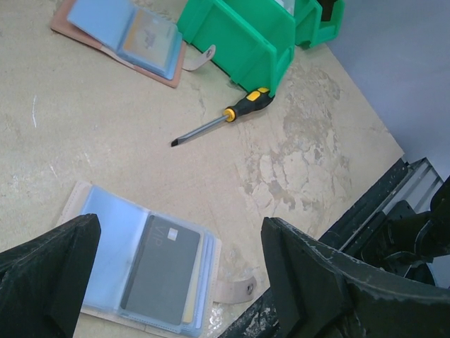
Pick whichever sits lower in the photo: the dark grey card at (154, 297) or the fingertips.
The dark grey card at (154, 297) is lower in the photo.

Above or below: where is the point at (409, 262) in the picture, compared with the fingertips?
The point at (409, 262) appears below the fingertips in the picture.

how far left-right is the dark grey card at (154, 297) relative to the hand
My estimate is 2.7 cm left.

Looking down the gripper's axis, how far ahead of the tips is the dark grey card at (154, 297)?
That'd be 1.2 cm.

